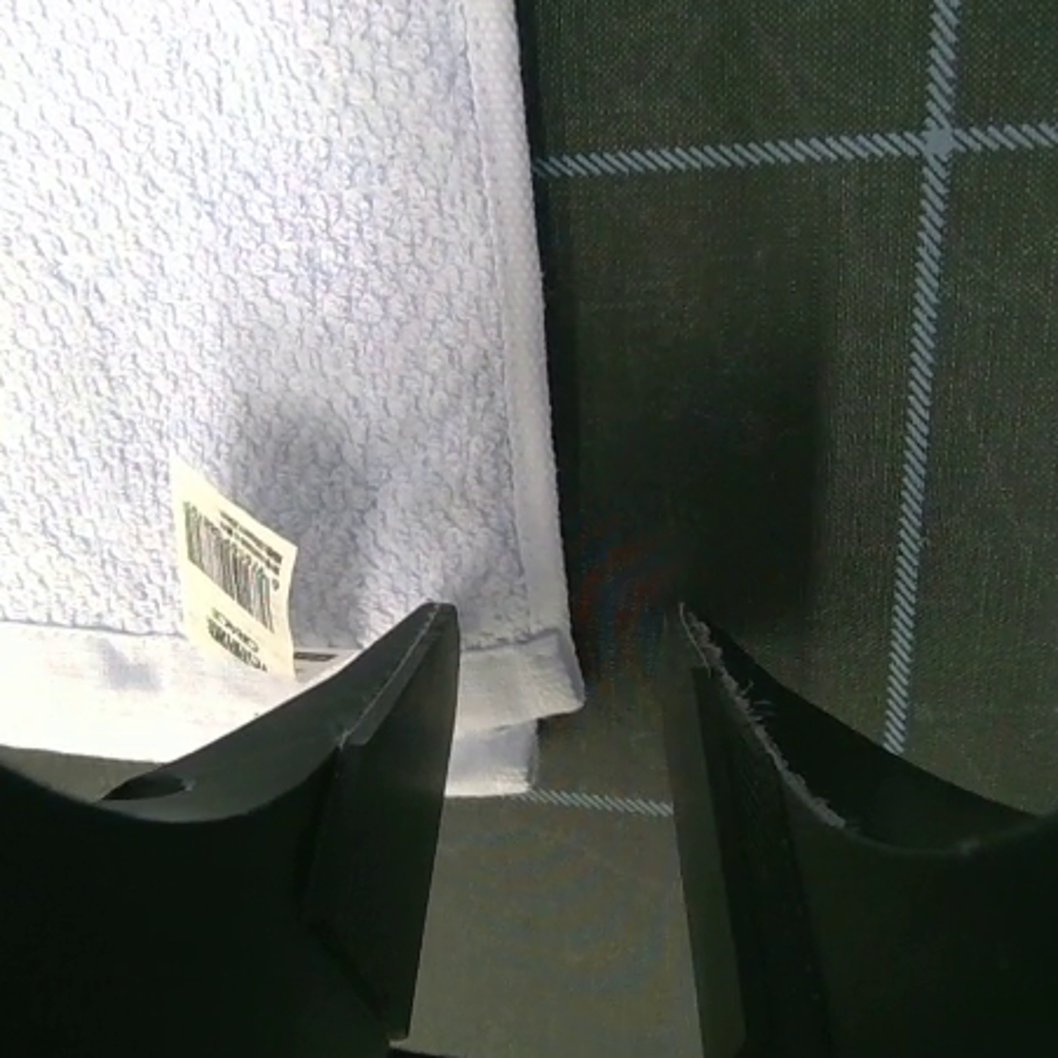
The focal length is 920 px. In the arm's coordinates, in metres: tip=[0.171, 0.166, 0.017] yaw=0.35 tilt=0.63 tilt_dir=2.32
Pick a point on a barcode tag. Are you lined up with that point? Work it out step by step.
Barcode tag: pixel (233, 561)
Where the gripper would land if lowered straight down: (564, 627)
Gap right in the image ≈ -0.055 m
Gap up in the image ≈ 0.009 m
Image right, in the arm's axes = (cos(yaw), sin(yaw)) = (cos(0.35), sin(0.35)) = (0.939, 0.343)
Image up, in the arm's axes = (-sin(yaw), cos(yaw)) = (-0.343, 0.939)
Move = gap right × image right + gap up × image up = -0.055 × (0.939, 0.343) + 0.009 × (-0.343, 0.939) = (-0.055, -0.010) m
Target = tip + move = (0.171, 0.166) + (-0.055, -0.010) = (0.116, 0.156) m
Length of the move = √((-0.055)² + (-0.010)²) = 0.056 m
Lined up (within 0.02 m)? 0.056 ≥ 0.02, so no
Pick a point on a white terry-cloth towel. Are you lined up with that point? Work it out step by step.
White terry-cloth towel: pixel (151, 212)
Where the gripper would land if lowered straight down: (564, 627)
Gap right in the image ≈ -0.066 m
Gap up in the image ≈ 0.066 m
Image right, in the arm's axes = (cos(yaw), sin(yaw)) = (cos(0.35), sin(0.35)) = (0.939, 0.343)
Image up, in the arm's axes = (-sin(yaw), cos(yaw)) = (-0.343, 0.939)
Move = gap right × image right + gap up × image up = -0.066 × (0.939, 0.343) + 0.066 × (-0.343, 0.939) = (-0.085, 0.039) m
Target = tip + move = (0.171, 0.166) + (-0.085, 0.039) = (0.086, 0.205) m
Length of the move = √((-0.085)² + 0.039²) = 0.094 m
Lined up (within 0.02 m)? 0.094 ≥ 0.02, so no
